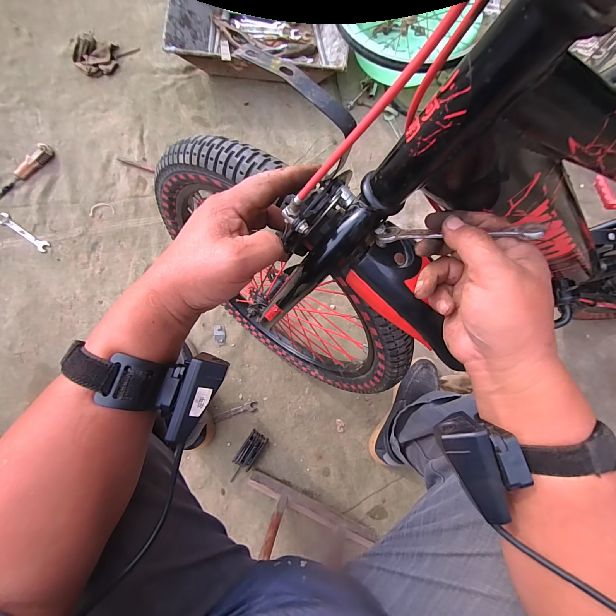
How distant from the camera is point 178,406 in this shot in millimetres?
233

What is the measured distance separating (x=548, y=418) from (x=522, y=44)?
8.12 inches

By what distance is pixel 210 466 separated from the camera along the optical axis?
696mm

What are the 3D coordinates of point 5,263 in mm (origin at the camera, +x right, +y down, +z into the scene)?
(-740, -109, 715)

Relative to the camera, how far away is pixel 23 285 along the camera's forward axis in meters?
0.713

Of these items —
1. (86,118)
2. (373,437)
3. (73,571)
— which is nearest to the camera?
(73,571)

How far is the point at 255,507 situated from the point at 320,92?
78.9cm

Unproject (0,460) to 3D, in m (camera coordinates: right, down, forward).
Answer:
(-0.190, 0.094, 0.181)

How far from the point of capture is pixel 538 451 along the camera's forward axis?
0.194 metres

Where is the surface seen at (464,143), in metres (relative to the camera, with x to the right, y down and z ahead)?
(0.091, -0.095, 0.169)

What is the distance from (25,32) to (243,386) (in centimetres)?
110.1

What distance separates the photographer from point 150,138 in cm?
78.9

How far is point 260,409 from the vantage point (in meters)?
0.716

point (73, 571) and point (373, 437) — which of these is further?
point (373, 437)

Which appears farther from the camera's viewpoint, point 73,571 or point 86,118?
point 86,118

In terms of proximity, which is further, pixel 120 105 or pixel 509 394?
pixel 120 105

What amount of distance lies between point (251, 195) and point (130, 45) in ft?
3.204

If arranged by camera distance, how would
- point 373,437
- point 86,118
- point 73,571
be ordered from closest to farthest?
point 73,571 → point 373,437 → point 86,118

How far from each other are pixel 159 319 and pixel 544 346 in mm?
266

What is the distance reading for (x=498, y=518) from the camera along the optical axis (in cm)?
20.1

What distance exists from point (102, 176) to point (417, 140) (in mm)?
877

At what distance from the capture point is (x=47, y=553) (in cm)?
17.5

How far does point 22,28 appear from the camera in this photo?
2.552 ft
